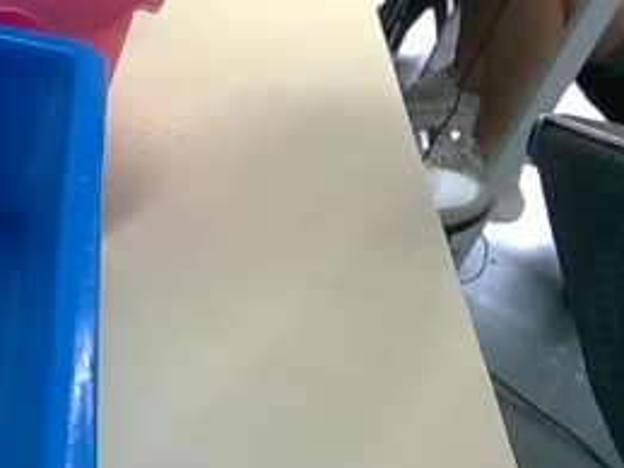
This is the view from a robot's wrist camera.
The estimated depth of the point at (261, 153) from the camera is 43 cm.
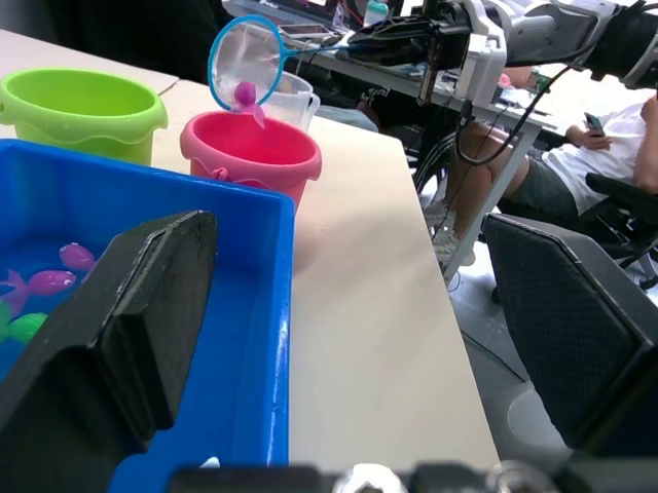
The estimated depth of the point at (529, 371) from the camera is 8 cm.
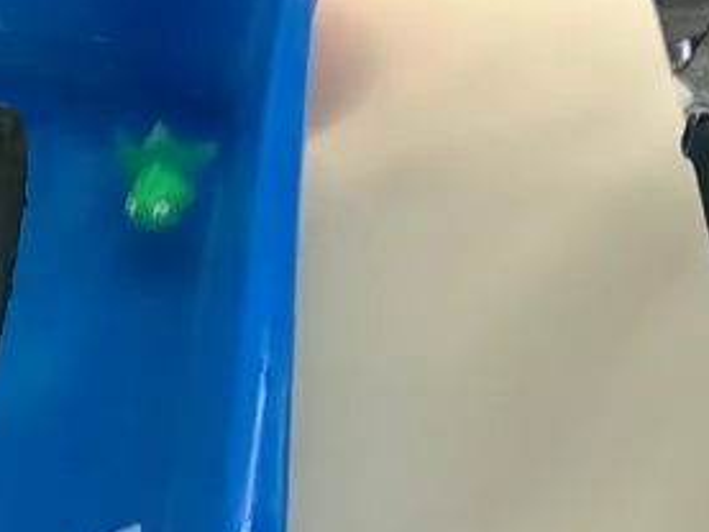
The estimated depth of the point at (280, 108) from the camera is 24 cm.
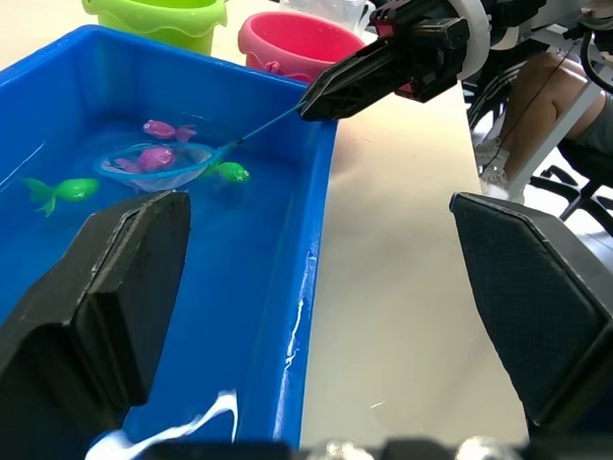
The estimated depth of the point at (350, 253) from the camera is 29 cm.
